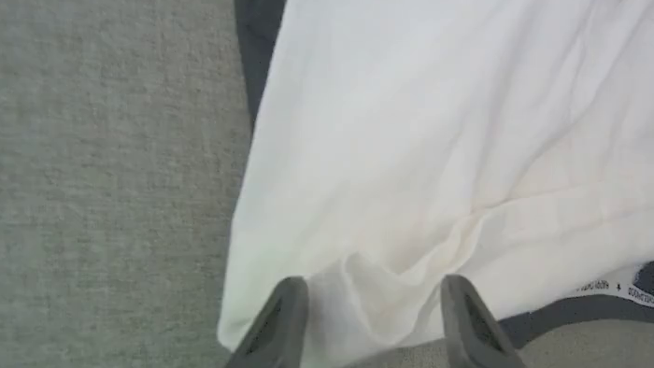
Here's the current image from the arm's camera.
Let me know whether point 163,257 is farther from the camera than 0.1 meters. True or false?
true
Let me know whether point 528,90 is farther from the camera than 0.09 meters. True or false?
true
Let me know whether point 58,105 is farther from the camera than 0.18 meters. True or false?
false
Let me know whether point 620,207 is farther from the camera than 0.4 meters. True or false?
false
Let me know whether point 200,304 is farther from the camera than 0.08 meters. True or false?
true
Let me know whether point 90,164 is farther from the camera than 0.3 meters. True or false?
false
